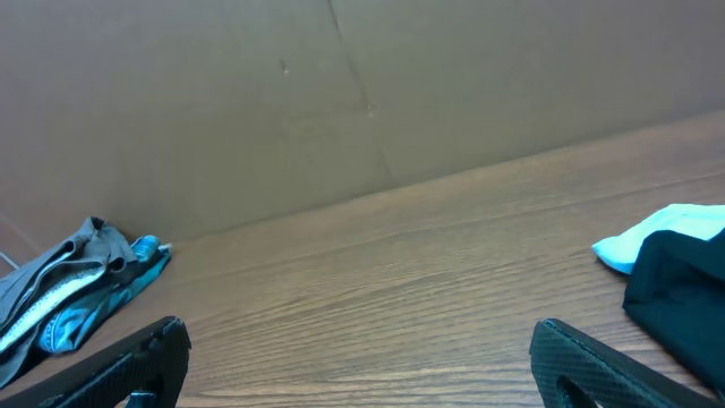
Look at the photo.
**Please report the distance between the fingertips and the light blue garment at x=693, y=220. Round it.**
38 centimetres

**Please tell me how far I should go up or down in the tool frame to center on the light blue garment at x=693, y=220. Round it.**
down by 8 centimetres

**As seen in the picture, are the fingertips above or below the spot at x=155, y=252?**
below

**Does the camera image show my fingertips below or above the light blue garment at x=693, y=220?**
below

